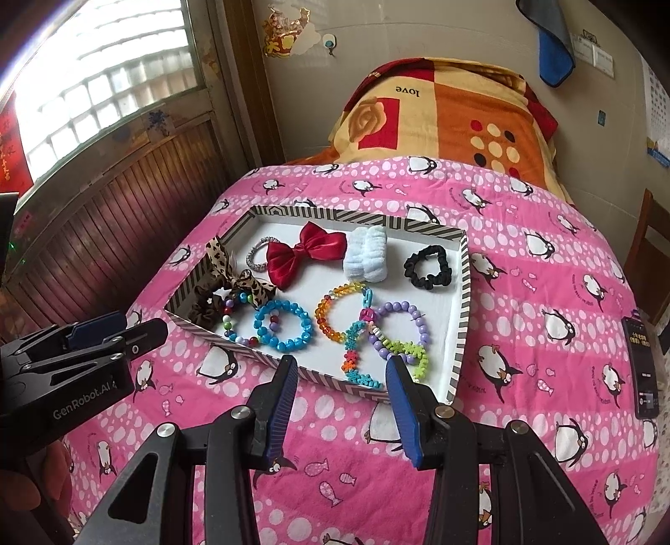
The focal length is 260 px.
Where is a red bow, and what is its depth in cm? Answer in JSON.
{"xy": [319, 245], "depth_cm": 32.8}
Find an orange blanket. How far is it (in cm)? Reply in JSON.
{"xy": [480, 114], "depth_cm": 39.7}
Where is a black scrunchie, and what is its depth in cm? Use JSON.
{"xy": [443, 278], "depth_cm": 27.5}
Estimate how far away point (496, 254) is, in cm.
30.8
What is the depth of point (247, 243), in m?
0.38
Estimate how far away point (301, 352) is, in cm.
25.4
